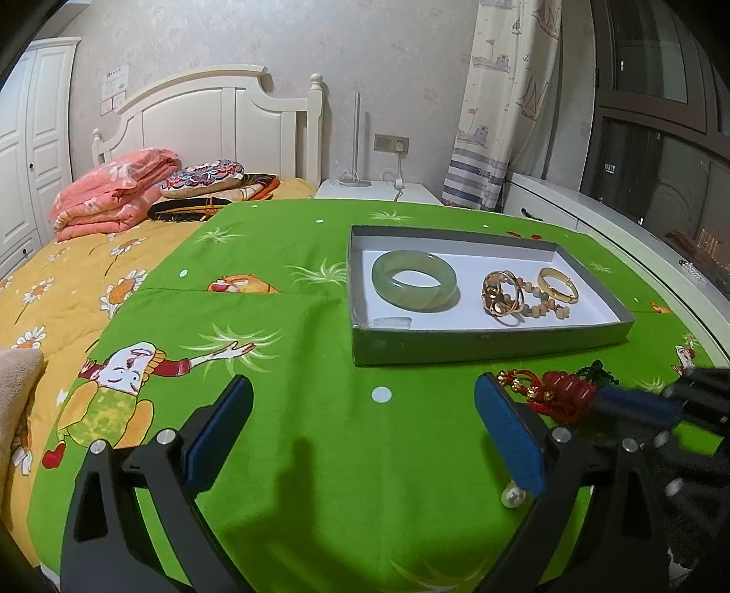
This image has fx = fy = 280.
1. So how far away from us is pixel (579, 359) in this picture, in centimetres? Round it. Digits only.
19
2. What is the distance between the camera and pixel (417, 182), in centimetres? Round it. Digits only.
137
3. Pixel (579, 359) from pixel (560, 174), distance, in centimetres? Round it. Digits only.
107
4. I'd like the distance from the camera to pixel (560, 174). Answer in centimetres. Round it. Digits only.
86
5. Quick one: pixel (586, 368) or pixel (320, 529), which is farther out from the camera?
pixel (586, 368)
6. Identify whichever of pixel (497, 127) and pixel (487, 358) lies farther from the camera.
pixel (497, 127)
